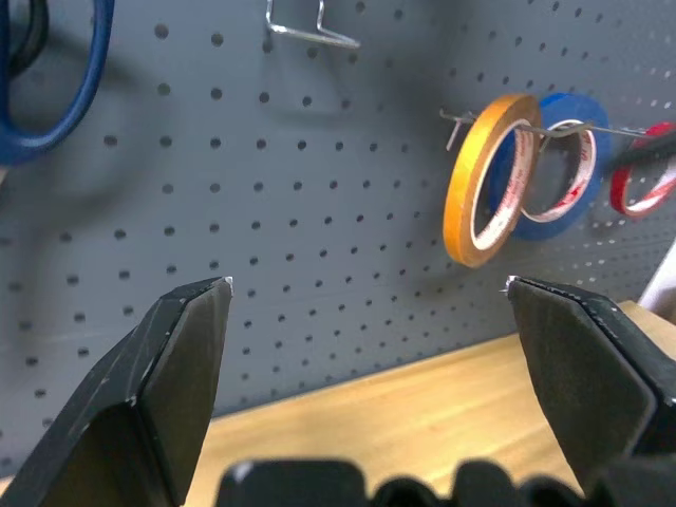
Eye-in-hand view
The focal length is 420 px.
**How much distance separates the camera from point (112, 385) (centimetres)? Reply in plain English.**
From where the picture was taken, point (112, 385) is about 6.2 cm away.

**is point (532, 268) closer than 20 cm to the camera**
Nope.

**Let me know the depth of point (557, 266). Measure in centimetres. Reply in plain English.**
Point (557, 266) is at a depth of 42.8 cm.

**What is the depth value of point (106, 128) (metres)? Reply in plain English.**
In camera coordinates, point (106, 128) has a depth of 0.202 m.

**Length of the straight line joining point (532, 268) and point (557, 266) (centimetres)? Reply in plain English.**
Going straight from point (532, 268) to point (557, 266) covers 3.7 cm.

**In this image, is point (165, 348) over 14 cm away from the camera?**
Nope.

